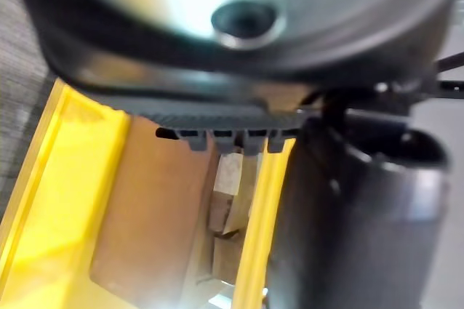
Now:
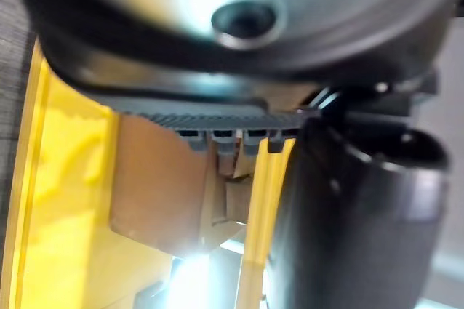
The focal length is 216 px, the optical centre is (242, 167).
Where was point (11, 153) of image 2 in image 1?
[4, 190]
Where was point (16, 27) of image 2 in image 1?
[33, 74]
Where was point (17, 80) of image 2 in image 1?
[24, 121]
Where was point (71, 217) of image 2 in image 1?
[52, 263]
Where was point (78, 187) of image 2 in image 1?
[64, 233]
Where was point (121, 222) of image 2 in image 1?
[102, 270]
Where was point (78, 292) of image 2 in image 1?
out of view
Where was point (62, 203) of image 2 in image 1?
[46, 249]
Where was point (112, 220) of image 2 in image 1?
[93, 269]
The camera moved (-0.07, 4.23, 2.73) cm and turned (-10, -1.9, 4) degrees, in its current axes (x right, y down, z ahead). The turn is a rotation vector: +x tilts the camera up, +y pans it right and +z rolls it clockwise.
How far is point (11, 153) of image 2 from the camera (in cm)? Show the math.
In image 1: (4, 190)
Lens distortion: too large to triangulate
Depth ≈ 58.0 cm
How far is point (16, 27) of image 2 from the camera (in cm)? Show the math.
In image 1: (33, 74)
Lens distortion: too large to triangulate
Depth ≈ 54.4 cm
